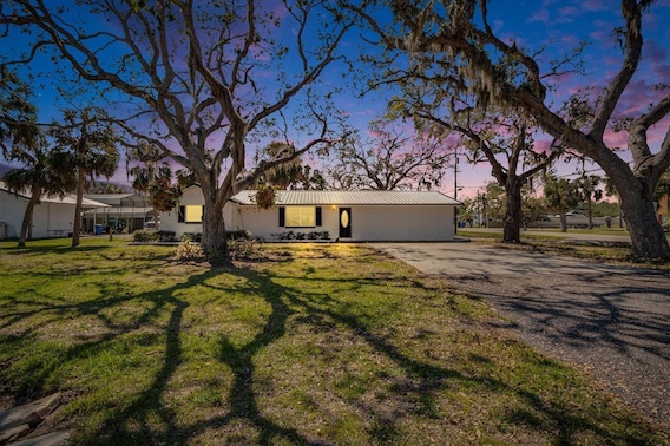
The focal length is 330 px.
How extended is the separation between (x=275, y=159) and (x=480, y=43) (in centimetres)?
897

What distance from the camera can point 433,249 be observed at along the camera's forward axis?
17.3 meters

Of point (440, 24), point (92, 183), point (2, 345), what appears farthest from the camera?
point (92, 183)

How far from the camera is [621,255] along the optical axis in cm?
1339

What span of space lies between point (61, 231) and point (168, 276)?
29.6 m

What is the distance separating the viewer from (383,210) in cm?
2371

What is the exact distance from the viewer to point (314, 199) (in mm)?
23507

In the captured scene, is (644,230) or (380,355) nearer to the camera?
(380,355)

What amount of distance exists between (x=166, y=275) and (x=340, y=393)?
27.7 feet

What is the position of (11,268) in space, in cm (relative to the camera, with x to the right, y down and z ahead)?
(-1140, 160, 1127)

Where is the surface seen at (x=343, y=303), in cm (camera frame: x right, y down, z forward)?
(17, 164, 663)

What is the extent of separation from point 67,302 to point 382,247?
572 inches

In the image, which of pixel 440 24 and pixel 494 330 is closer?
pixel 494 330

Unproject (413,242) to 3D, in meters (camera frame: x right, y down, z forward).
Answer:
(5.29, 1.33, 22.34)

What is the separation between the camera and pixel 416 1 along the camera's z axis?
10553 mm

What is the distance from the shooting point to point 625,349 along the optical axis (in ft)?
14.2

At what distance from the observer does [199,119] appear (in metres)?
15.3

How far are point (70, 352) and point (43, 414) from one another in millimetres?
1546

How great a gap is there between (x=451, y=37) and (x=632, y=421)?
36.0ft

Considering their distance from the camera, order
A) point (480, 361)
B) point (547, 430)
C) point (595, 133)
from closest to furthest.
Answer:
point (547, 430) → point (480, 361) → point (595, 133)

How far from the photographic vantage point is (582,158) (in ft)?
59.4

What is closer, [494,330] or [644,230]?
[494,330]

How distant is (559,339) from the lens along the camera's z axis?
4746 millimetres
